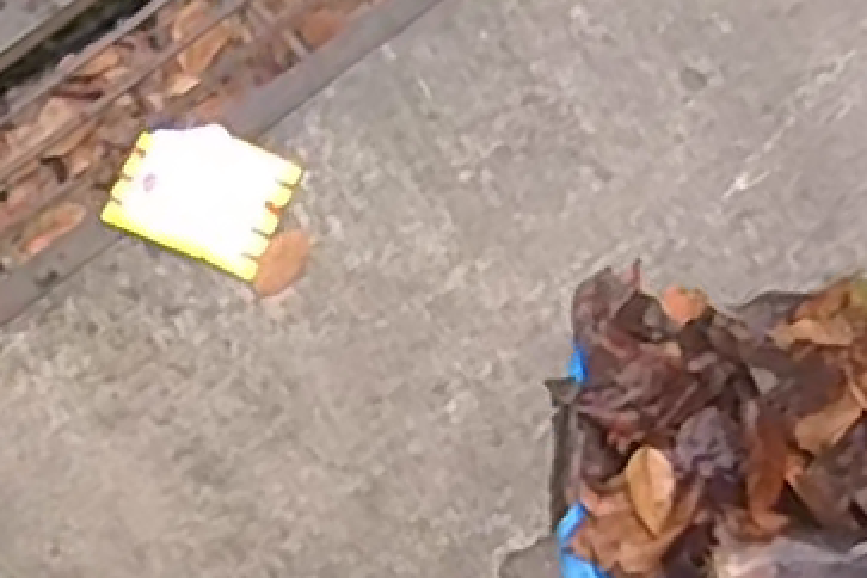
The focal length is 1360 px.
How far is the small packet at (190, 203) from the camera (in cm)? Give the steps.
Endpoints: (126, 158), (278, 227)
Real size ≈ 17.1 cm
Apparent size = √((278 − 126)² + (227 − 158)²) = 167 px
Distance from the camera = focal length × real size ÷ apparent size = 1360 × 17.1 ÷ 167 = 139.3 cm
